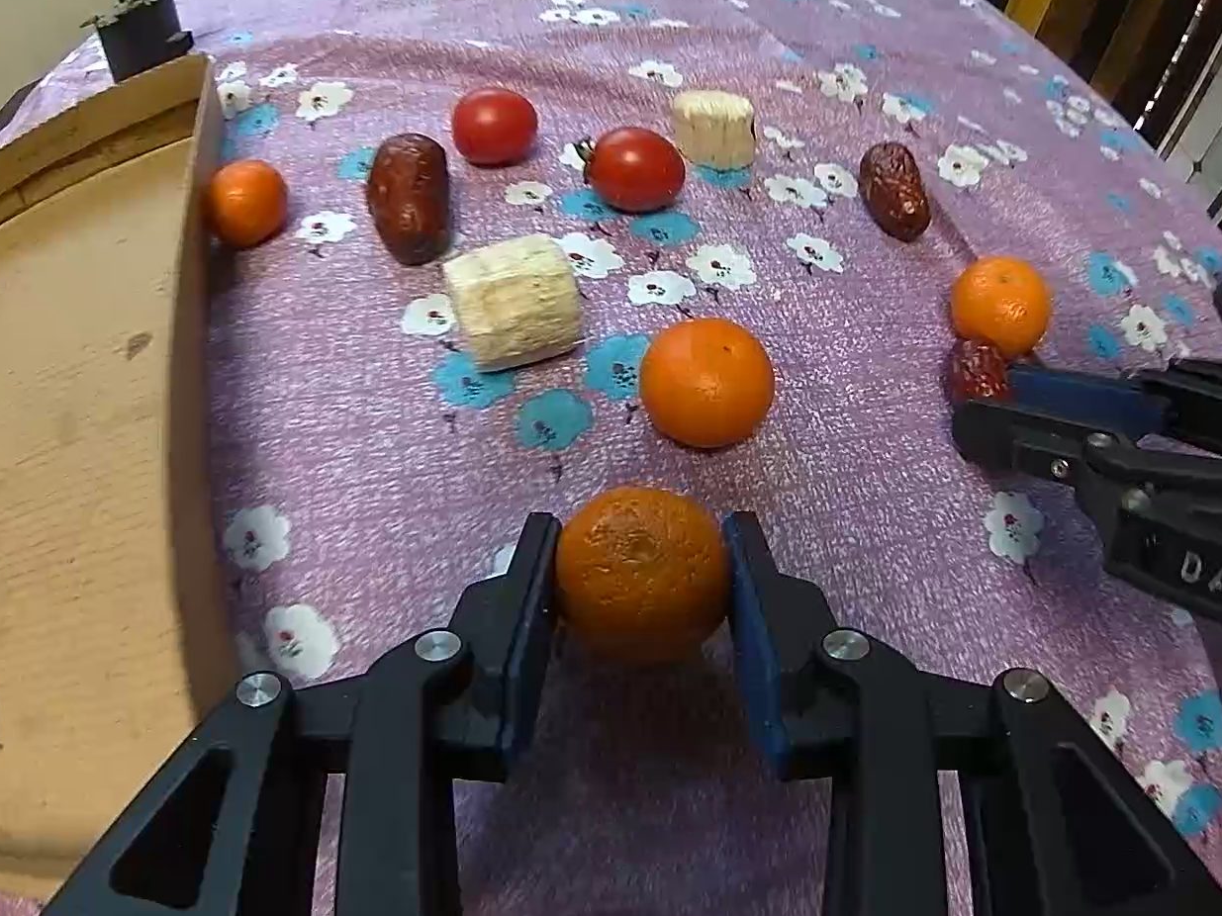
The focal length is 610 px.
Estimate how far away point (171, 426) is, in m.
0.10
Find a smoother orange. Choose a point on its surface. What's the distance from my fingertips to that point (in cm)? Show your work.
Where the fingertips would meet: at (638, 532), depth ≈ 13.1 cm
Smoother orange: at (705, 381), depth ≈ 14.3 cm
Forward = object depth − fingertip depth = 14.3 − 13.1 = 1.2 cm
Right of the fingertips ≈ 1.6 cm
Down from the fingertips ≈ -3.3 cm
Total distance = √(forward² + right² + down²) = √(1.2² + 1.6² + (-3.3)²) = 3.9 cm
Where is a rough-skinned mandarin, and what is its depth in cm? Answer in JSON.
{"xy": [641, 573], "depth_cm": 9.9}
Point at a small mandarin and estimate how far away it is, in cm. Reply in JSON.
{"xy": [245, 202], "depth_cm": 17.0}
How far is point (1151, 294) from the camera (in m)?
0.24
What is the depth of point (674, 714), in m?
0.12
